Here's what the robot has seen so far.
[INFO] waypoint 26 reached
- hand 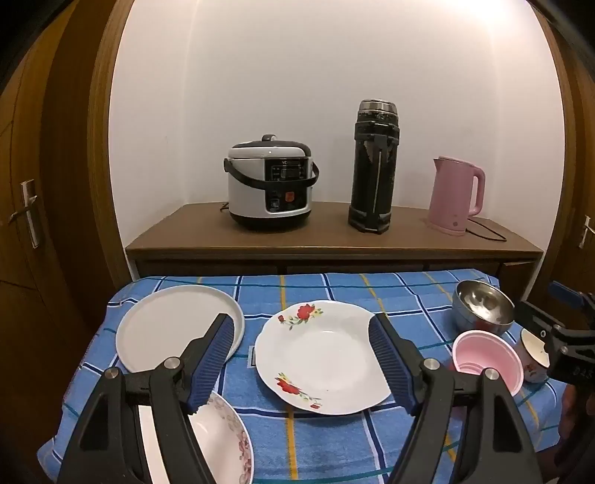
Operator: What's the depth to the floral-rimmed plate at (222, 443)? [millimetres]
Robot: I'd say 149 millimetres.
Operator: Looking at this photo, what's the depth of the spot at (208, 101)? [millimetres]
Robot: Its depth is about 623 millimetres.
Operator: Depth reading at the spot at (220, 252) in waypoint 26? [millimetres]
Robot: Roughly 444 millimetres from the viewpoint.
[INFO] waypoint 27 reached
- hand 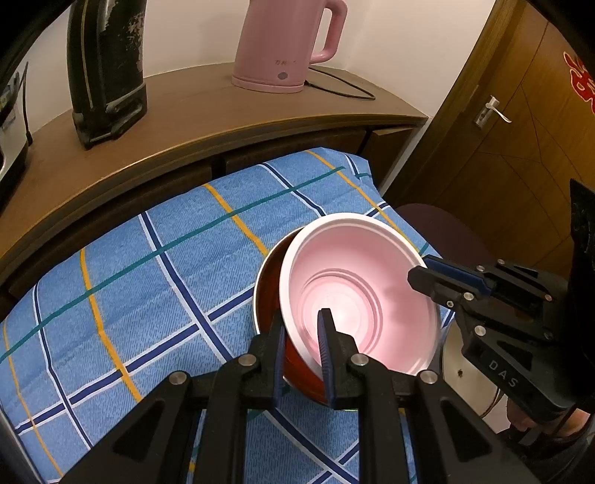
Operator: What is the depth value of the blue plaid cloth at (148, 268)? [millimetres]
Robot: It's about 166 millimetres away.
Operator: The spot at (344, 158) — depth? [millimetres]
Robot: Somewhere near 347 millimetres.
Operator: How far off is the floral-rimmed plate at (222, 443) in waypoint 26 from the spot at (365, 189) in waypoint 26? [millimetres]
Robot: Around 541 millimetres.
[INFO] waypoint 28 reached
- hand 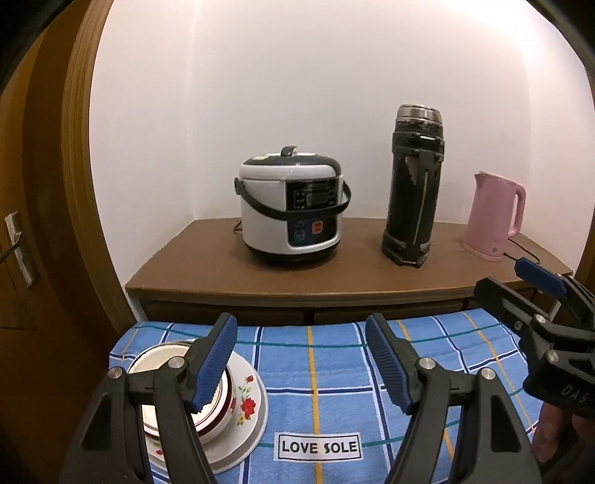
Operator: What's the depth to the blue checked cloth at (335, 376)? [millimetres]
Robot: It's about 273 millimetres away.
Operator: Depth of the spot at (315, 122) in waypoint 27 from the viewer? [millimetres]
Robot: 305 millimetres, roughly.
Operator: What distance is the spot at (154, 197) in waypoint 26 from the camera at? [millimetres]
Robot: Approximately 542 millimetres.
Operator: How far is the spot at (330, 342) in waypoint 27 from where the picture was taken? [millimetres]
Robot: 92 millimetres or so.
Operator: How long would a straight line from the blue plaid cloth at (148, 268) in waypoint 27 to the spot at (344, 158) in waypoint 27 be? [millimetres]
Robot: Straight line: 322 millimetres.
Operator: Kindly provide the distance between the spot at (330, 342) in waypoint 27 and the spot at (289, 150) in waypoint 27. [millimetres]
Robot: 303 millimetres or so.
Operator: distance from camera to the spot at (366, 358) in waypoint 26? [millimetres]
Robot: Maybe 258 millimetres.
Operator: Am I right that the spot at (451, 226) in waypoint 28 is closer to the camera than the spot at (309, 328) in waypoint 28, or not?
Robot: no
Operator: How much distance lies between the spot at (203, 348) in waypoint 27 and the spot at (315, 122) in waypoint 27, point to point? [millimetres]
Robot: ~328 millimetres
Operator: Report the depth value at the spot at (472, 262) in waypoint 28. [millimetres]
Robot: I'd estimate 465 millimetres.
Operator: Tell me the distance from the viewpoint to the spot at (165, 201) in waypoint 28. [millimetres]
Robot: 524 millimetres from the camera.
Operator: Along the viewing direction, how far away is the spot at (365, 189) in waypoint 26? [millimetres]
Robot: Its depth is about 510 millimetres.
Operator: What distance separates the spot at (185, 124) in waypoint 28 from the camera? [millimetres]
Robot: About 559 millimetres.
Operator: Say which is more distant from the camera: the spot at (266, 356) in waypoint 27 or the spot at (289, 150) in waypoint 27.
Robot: It would be the spot at (289, 150) in waypoint 27.
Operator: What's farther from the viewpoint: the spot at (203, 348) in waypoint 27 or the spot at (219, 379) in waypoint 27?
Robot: The spot at (203, 348) in waypoint 27, it's more distant.
